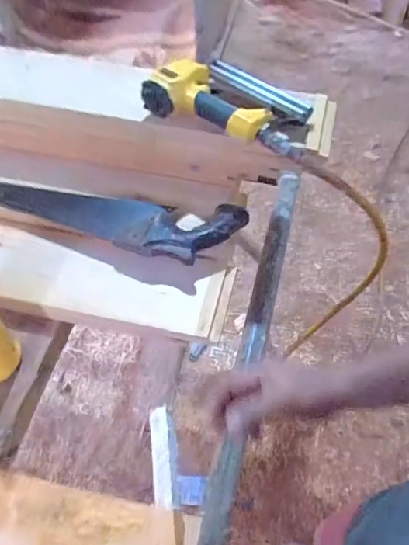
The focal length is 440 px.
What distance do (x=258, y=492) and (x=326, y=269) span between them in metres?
0.931

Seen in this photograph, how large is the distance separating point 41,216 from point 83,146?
149mm

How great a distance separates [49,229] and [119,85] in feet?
1.020

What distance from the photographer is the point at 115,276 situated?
0.734 m

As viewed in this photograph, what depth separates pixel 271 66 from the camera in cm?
266.3

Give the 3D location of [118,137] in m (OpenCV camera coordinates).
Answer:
(-0.146, -0.229, 0.787)

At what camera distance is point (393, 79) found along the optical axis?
101.12 inches

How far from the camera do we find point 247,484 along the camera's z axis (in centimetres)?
127.9

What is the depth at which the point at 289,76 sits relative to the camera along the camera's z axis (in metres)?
2.675

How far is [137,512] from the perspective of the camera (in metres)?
0.500

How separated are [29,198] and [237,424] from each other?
0.581 meters

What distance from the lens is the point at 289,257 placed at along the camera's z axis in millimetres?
1855

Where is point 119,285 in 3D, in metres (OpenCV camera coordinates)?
(-0.138, 0.024, 0.727)

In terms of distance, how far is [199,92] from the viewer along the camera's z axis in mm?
714

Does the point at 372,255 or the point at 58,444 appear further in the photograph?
the point at 372,255

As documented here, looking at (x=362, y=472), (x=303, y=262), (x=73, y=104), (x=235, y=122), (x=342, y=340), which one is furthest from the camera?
(x=303, y=262)

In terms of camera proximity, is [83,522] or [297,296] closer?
[83,522]

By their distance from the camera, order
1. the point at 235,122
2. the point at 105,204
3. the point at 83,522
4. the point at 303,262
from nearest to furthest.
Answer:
the point at 83,522 < the point at 235,122 < the point at 105,204 < the point at 303,262

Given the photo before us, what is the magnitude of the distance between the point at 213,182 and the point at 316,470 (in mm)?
996

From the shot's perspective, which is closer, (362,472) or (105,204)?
(105,204)

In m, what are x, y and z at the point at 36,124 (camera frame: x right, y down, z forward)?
(-0.292, -0.255, 0.812)

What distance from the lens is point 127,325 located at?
27.44 inches

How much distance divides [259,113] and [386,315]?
123.8 cm
